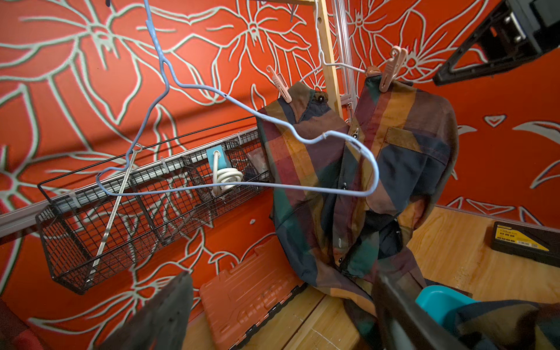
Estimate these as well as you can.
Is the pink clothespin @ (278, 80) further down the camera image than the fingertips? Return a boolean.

False.

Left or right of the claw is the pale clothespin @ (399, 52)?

Right.

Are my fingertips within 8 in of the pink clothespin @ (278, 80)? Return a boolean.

False

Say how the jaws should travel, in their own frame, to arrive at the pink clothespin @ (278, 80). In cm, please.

Left by 0.9 cm / up by 5.8 cm / forward by 37.0 cm.

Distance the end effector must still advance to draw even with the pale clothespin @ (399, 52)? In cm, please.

23.7 cm.

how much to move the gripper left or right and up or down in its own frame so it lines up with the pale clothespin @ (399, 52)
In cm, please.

Right by 15.5 cm / up by 10.0 cm.

